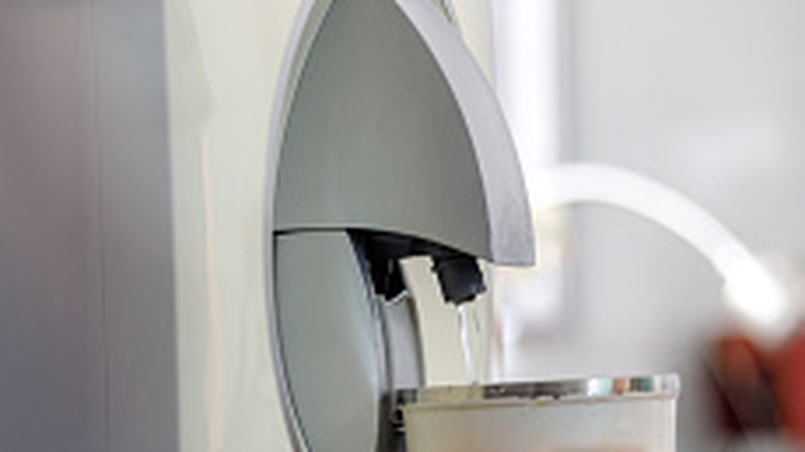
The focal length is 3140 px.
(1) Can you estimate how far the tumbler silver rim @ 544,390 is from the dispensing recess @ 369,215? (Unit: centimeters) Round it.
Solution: 11 centimeters.
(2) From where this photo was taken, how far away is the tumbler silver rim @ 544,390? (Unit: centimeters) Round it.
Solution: 110 centimeters.
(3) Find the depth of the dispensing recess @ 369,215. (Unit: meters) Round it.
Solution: 1.16 meters.
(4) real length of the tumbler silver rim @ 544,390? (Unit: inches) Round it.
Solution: 4 inches.
